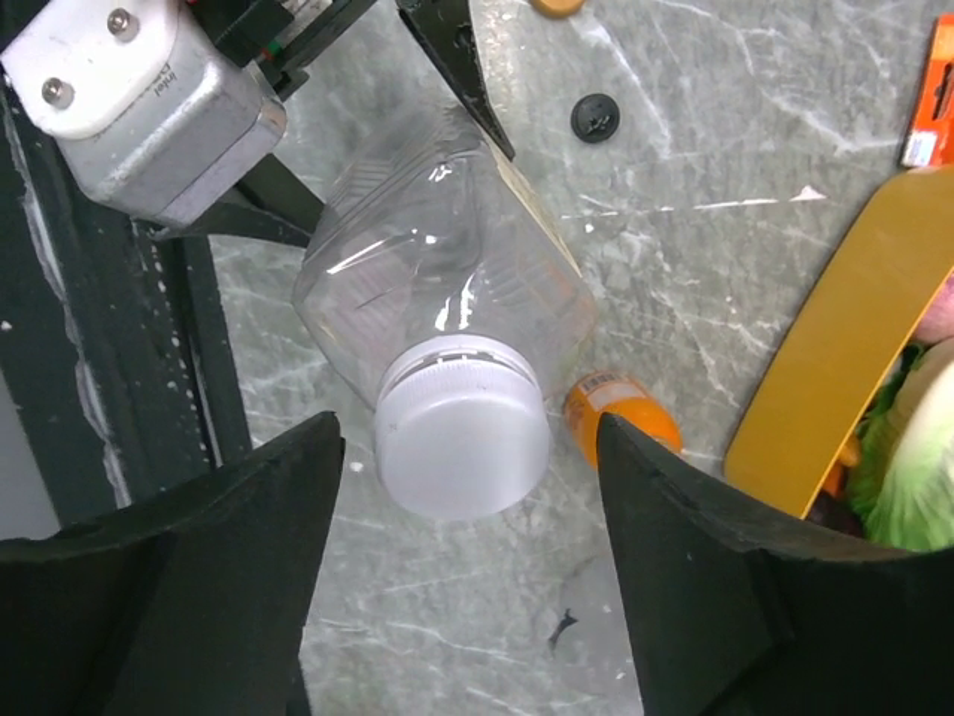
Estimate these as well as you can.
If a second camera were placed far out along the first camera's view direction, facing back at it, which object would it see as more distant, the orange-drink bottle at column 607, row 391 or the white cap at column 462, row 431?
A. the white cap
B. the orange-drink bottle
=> A.
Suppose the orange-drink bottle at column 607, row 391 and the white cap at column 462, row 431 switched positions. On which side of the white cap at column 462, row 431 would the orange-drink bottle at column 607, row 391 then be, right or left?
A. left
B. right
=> A.
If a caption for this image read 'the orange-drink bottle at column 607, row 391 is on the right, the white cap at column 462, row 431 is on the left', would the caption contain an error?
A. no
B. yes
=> A.
